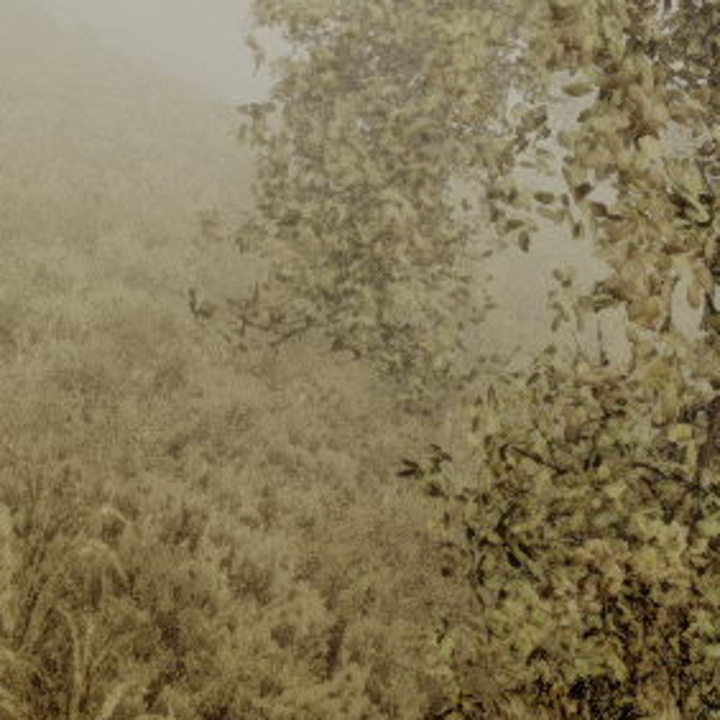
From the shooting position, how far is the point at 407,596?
6306mm

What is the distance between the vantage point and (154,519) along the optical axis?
6307mm

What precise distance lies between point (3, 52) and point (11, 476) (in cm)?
1150

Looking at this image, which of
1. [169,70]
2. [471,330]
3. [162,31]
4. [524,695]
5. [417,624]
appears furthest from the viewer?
[162,31]

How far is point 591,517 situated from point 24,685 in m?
2.77

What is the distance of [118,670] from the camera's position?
5.13 meters

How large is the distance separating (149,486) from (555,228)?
11390 mm

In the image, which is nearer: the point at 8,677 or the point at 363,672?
the point at 8,677

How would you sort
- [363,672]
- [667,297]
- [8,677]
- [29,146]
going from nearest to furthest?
[667,297]
[8,677]
[363,672]
[29,146]

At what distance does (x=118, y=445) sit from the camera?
646cm

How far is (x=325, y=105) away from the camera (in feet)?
22.7

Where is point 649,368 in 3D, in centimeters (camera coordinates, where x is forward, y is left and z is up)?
(244, -86, -1)

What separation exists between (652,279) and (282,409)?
5.70 metres

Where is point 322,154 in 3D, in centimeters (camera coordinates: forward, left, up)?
(656, 30, 172)

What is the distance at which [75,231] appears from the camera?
9.79 metres

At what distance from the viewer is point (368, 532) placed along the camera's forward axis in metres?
6.60

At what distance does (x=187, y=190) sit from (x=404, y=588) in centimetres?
731

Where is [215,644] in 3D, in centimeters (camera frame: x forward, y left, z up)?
(557, 92, -177)

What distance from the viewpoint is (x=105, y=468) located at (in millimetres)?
6622

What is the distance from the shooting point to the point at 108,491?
246 inches

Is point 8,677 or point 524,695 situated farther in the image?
point 8,677

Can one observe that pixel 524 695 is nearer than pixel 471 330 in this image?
Yes

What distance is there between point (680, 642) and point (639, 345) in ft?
2.63
